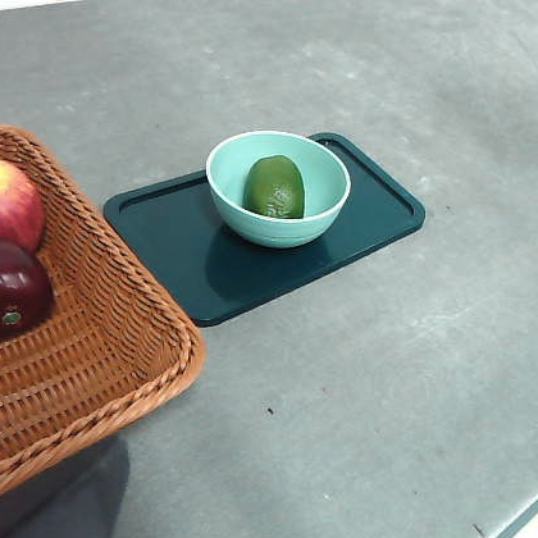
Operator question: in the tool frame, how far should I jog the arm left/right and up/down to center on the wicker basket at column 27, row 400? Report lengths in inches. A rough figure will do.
8 inches to the left, 5 inches down.
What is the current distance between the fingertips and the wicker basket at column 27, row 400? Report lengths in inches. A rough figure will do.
Roughly 13 inches.
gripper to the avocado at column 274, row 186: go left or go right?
Left.
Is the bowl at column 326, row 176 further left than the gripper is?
Yes.
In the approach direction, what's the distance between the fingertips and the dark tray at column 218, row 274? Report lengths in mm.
Roughly 349 millimeters.
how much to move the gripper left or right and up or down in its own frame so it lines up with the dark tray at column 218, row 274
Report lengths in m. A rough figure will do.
0.10 meters to the left, 0.07 meters down.
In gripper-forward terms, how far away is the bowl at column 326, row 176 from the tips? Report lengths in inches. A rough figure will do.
Roughly 17 inches.
